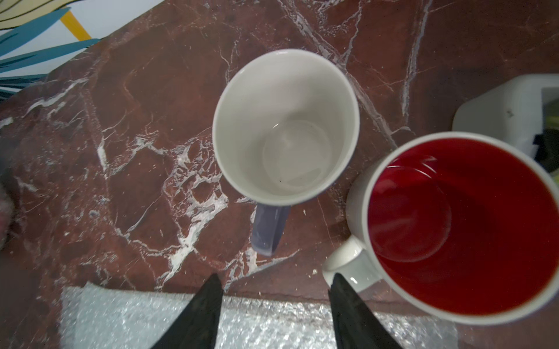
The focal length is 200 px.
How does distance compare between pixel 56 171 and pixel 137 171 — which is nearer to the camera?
pixel 137 171

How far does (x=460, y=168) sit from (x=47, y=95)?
1.641 feet

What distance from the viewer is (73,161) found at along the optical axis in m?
0.266

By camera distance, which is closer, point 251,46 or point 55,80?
point 251,46

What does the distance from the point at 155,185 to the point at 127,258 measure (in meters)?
0.084

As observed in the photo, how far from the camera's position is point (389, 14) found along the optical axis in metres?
0.194

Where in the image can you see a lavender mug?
(286, 126)

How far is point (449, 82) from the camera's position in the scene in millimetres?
174

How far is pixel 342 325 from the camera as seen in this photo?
81 mm

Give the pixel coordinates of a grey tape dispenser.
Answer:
(511, 105)

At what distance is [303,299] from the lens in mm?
179

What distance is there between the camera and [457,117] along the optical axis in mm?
165

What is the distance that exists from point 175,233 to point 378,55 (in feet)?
0.893

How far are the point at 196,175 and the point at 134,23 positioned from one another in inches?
9.04

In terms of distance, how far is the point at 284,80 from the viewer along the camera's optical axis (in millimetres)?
133

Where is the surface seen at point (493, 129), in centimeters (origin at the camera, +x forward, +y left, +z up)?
(12.8, -14.4, 2.6)

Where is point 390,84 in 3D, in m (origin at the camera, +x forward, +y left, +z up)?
(0.186, -0.110, 0.077)

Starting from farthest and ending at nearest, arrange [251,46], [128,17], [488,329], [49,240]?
1. [128,17]
2. [49,240]
3. [251,46]
4. [488,329]

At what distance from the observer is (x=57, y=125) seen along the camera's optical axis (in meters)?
0.281
